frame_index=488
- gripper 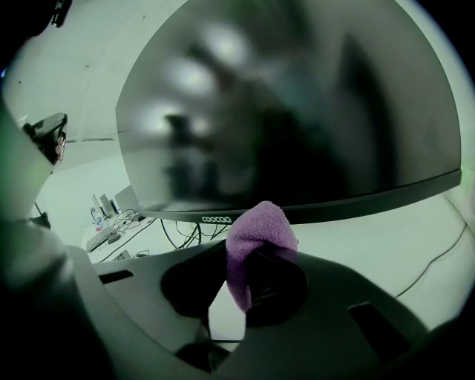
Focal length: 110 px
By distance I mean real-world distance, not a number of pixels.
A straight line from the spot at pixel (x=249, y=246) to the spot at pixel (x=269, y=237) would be 19 mm long.
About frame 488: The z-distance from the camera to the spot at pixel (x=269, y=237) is 82 mm.
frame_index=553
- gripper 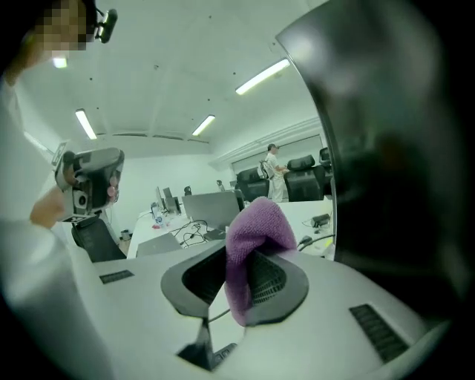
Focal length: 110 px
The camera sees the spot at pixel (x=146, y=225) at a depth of 1153 mm.
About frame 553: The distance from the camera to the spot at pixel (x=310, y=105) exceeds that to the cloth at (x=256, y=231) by 2229 mm.
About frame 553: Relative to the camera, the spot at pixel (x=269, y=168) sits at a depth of 2490 mm.
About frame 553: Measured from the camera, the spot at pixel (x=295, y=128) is 2577 mm away.
